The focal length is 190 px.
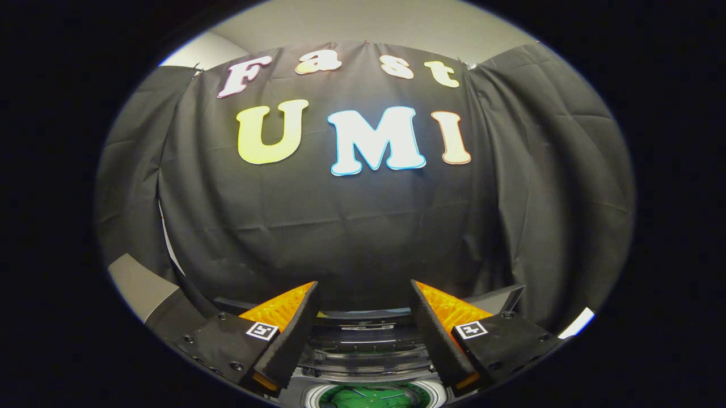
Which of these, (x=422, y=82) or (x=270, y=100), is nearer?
(x=270, y=100)

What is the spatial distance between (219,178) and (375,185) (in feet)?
2.122

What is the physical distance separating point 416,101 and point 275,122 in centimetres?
61.8

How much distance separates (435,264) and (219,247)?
0.965 meters

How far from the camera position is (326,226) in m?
0.675

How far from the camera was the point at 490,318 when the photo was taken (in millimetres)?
67

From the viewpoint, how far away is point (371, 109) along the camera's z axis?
2.147 ft

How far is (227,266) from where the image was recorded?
0.622 meters

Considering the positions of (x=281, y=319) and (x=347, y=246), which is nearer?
(x=281, y=319)

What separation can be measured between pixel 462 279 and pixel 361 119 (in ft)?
3.217

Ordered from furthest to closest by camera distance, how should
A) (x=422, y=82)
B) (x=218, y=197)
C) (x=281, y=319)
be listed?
(x=422, y=82)
(x=218, y=197)
(x=281, y=319)

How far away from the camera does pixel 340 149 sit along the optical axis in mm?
657

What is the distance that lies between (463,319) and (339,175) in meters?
0.649

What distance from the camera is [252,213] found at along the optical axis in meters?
0.630

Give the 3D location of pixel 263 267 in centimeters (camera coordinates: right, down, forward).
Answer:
(-44.0, 27.0, 66.6)

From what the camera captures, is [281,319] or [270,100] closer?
[281,319]

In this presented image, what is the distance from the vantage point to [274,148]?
0.629 m

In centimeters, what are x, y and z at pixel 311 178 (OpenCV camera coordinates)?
(-20.7, -14.0, 65.8)

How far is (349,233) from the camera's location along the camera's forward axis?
68.6 cm

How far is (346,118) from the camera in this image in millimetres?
646

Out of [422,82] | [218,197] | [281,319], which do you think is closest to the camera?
[281,319]

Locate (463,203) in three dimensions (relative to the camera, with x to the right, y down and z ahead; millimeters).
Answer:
(424, -43, 743)

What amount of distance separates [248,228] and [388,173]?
23.95 inches
